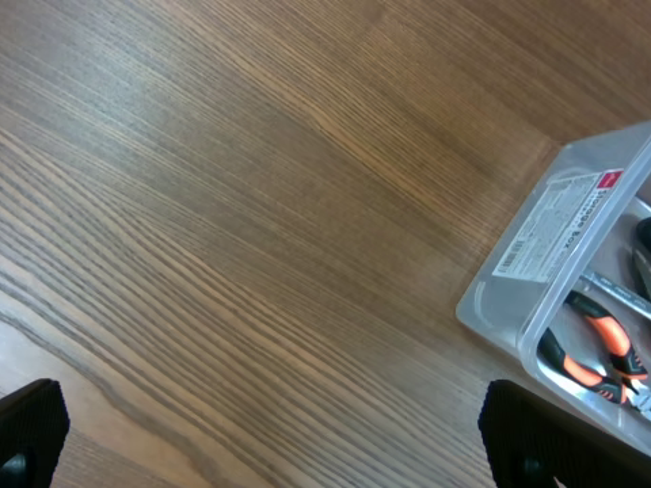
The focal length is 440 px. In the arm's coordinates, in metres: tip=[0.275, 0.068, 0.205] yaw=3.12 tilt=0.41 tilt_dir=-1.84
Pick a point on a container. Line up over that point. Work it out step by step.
Container: pixel (627, 175)
Going straight down, the gripper lands at: (240, 273)
Gap right in the picture ≈ 0.202 m
Gap up in the picture ≈ 0.064 m
Picture right, in the arm's axes = (cos(yaw), sin(yaw)) = (cos(3.12), sin(3.12)) = (-1.000, 0.022)
Picture up, in the arm's axes = (-sin(yaw), cos(yaw)) = (-0.022, -1.000)
Move = gap right × picture right + gap up × picture up = 0.202 × (-1.000, 0.022) + 0.064 × (-0.022, -1.000) = (-0.203, -0.060) m
New position = tip + move = (0.275, 0.068) + (-0.203, -0.060) = (0.072, 0.008) m
Length of the move = √((-0.203)² + (-0.060)²) = 0.212 m
Lined up to begin with (within 0.02 m)? 0.212 ≥ 0.02, so no
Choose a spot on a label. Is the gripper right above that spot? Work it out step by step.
Label: pixel (573, 197)
Going straight down, the gripper lands at: (240, 273)
Gap right in the picture ≈ 0.204 m
Gap up in the picture ≈ 0.055 m
Picture right, in the arm's axes = (cos(yaw), sin(yaw)) = (cos(3.12), sin(3.12)) = (-1.000, 0.022)
Picture up, in the arm's axes = (-sin(yaw), cos(yaw)) = (-0.022, -1.000)
Move = gap right × picture right + gap up × picture up = 0.204 × (-1.000, 0.022) + 0.055 × (-0.022, -1.000) = (-0.205, -0.051) m
New position = tip + move = (0.275, 0.068) + (-0.205, -0.051) = (0.070, 0.017) m
Length of the move = √((-0.205)² + (-0.051)²) = 0.211 m
Lined up (within 0.02 m)? 0.211 ≥ 0.02, so no
